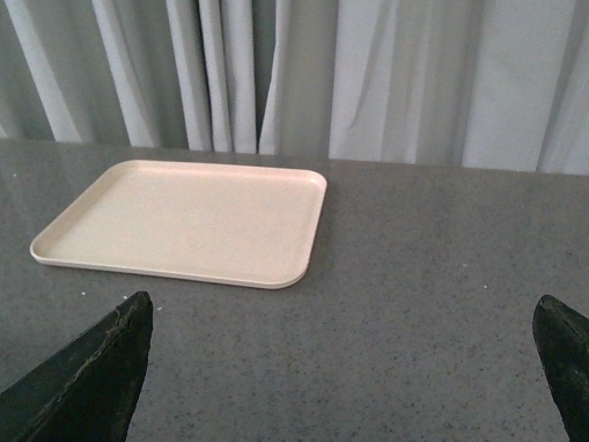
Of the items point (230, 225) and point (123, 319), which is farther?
point (230, 225)

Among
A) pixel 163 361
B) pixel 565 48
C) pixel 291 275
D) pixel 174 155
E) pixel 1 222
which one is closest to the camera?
pixel 163 361

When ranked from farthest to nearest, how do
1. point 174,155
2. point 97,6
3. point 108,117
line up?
point 108,117, point 174,155, point 97,6

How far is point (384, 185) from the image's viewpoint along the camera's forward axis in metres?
0.619

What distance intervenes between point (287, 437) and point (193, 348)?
115 millimetres

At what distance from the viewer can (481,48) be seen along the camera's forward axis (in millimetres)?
552

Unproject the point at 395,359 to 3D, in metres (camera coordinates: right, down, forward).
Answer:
(0.084, 0.115, 0.384)

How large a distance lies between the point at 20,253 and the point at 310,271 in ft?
1.061

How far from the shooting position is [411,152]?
2.140 ft

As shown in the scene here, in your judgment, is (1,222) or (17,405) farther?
(1,222)

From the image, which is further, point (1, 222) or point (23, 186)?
point (23, 186)

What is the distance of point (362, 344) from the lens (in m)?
0.399

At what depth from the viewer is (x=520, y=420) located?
33.6 cm

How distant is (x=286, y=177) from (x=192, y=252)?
18.6cm

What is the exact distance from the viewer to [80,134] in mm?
752

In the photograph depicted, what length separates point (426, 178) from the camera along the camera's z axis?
0.631 meters

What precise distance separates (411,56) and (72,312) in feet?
1.580

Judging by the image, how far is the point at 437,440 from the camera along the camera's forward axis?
32.6 cm

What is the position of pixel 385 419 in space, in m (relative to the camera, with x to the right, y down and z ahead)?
(0.067, 0.146, 0.341)

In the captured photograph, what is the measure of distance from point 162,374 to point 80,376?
0.331m

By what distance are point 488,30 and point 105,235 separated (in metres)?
0.513

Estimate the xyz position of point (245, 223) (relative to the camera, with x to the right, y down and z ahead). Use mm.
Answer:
(-57, 3, 549)

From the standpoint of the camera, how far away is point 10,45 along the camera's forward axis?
0.709m
